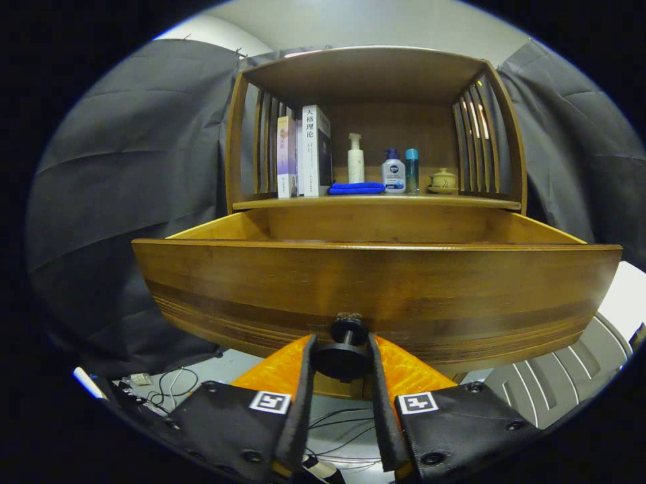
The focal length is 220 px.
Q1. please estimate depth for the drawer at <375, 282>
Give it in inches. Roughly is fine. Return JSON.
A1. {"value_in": 5}

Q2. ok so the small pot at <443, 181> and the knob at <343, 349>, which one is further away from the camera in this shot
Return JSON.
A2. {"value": "small pot"}

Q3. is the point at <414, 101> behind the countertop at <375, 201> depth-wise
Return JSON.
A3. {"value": true}

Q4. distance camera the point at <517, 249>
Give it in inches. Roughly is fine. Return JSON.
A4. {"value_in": 4}

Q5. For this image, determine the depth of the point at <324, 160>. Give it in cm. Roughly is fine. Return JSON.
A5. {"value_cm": 53}

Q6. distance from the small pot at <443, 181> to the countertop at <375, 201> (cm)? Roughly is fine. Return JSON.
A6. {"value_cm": 31}

